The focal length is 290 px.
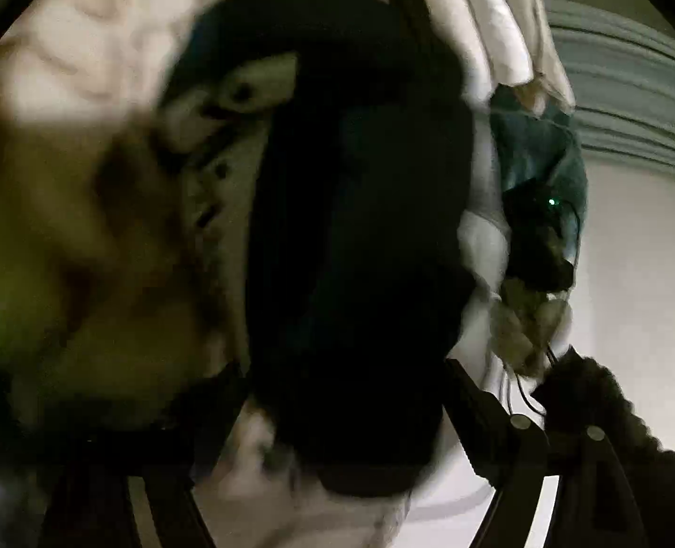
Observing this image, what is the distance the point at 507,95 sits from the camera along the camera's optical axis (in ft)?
1.46

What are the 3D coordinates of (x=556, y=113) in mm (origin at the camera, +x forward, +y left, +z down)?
(557, -617, -465)

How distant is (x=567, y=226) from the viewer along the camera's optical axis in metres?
0.62

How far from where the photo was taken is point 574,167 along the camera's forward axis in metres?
0.61

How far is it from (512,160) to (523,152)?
0.06m

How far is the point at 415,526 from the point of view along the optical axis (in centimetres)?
56.7

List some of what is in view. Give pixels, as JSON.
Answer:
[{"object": "dark garment", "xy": [358, 227]}]

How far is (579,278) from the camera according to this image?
841mm

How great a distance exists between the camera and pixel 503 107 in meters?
0.45

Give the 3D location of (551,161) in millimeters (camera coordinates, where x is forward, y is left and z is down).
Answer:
(606, -595, -321)

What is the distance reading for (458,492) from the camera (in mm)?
592

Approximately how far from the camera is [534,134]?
0.52 metres

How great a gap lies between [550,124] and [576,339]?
692 mm
